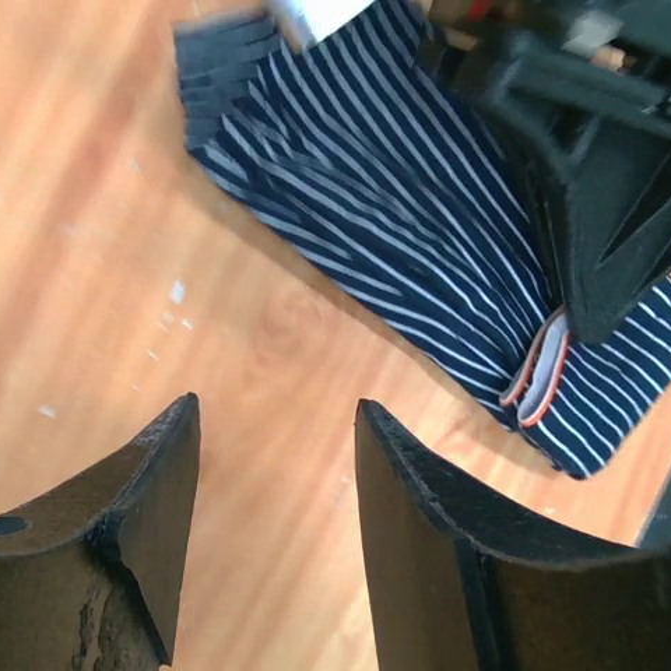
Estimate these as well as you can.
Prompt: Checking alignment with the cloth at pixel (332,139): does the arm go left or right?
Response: I'd say right.

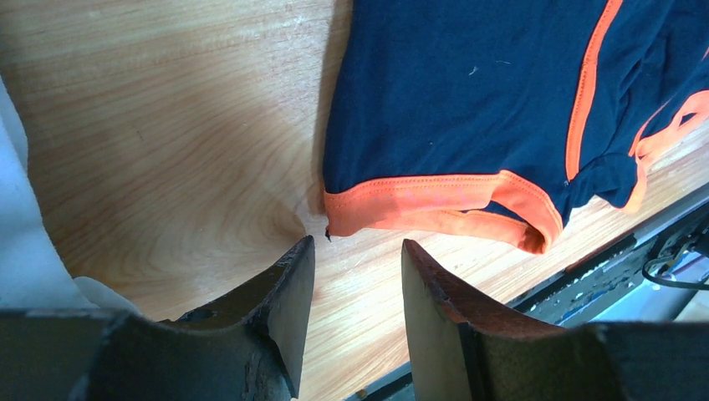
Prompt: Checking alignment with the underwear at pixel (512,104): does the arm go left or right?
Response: I'd say right.

